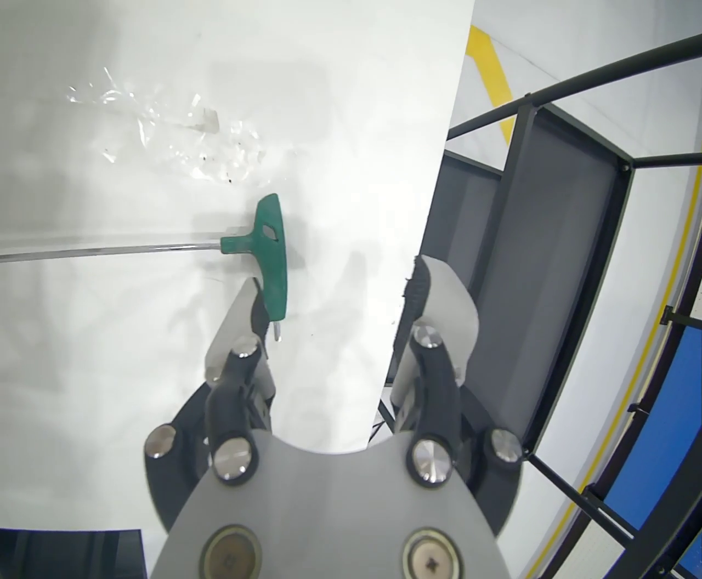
**Question:** How far away does point column 193, row 469 sit from the point where this was shot?
(A) 7 centimetres
(B) 4 centimetres
(C) 21 centimetres
(D) 12 centimetres
**Answer:** (A)

**Question:** Length of the straight line joining point column 53, row 328 and point column 160, row 34?
(A) 29 centimetres
(B) 18 centimetres
**Answer:** (B)

**Question:** what depth is point column 198, row 352 at
(A) 18 centimetres
(B) 30 centimetres
(C) 87 centimetres
(D) 51 centimetres
**Answer:** (A)

**Question:** Could you work out the distance between point column 193, row 469 and point column 352, row 21?
(A) 23 centimetres
(B) 13 centimetres
**Answer:** (A)

**Question:** What's the range from the camera to point column 278, row 176?
(A) 48 centimetres
(B) 28 centimetres
(C) 84 centimetres
(D) 16 centimetres
**Answer:** (D)

**Question:** Tell me the distance between point column 198, row 352 and point column 278, row 176.
(A) 8 centimetres
(B) 22 centimetres
(C) 13 centimetres
**Answer:** (C)

**Question:** what is the distance from camera to point column 490, row 275 minus the distance to point column 352, row 21
(A) 35 centimetres
(B) 76 centimetres
(C) 51 centimetres
**Answer:** (A)

